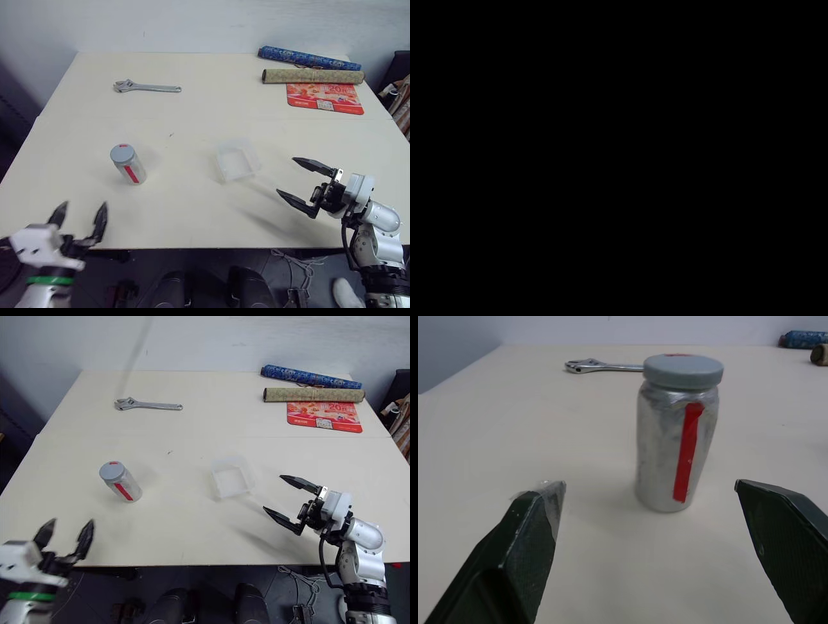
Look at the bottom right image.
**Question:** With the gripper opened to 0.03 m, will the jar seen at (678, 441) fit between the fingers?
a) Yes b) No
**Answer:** b

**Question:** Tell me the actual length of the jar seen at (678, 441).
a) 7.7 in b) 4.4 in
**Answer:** b

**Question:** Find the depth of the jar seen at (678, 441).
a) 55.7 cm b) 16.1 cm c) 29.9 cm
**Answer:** b

